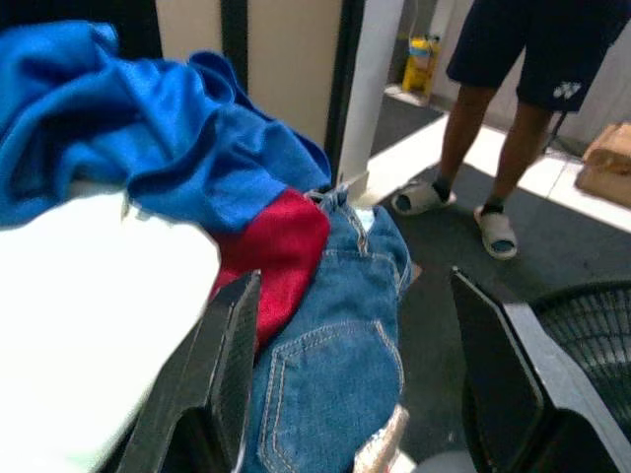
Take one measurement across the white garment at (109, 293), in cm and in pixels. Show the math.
Actual span ~ 11.5 cm
Edge pixels: (109, 194), (109, 453)
Span in the image = 453 - 194 = 259 px
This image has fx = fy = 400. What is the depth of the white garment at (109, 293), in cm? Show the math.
Depth = focal length * actual span / span in the image = 400 * 11.5 / 259 = 17.8 cm
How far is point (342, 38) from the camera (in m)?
0.95
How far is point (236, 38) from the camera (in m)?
0.76
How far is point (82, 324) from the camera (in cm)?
16.2
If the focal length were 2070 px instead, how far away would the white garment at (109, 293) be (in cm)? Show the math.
Depth = focal length * actual span / span in the image = 2070 * 11.5 / 259 = 91.9 cm
